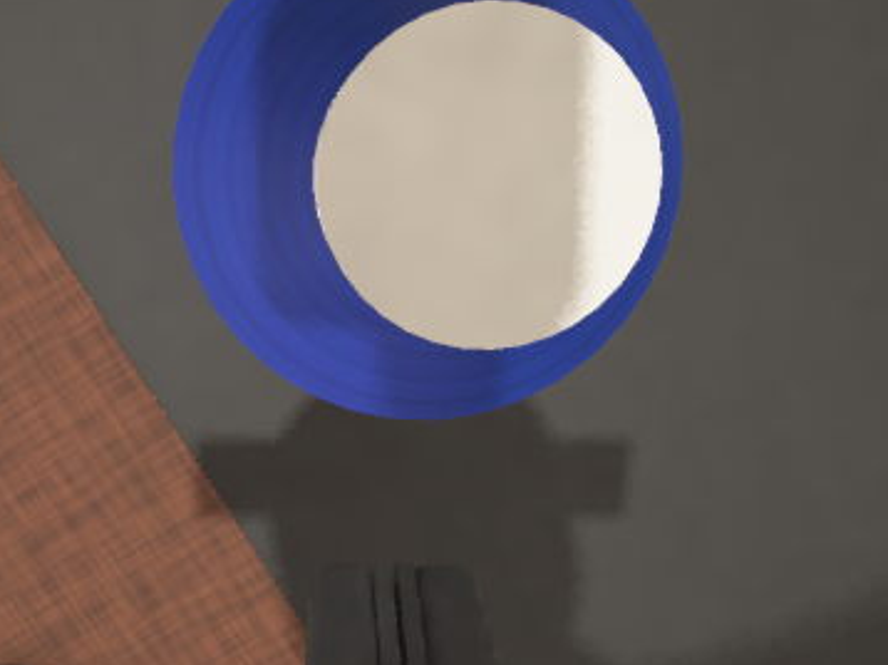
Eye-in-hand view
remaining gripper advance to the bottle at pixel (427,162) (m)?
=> 0.015 m
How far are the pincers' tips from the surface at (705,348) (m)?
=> 0.160 m
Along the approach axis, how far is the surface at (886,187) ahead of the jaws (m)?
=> 0.141 m
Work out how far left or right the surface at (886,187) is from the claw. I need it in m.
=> right: 0.117 m
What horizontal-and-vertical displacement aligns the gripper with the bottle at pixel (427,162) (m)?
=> right: 0.003 m and up: 0.035 m
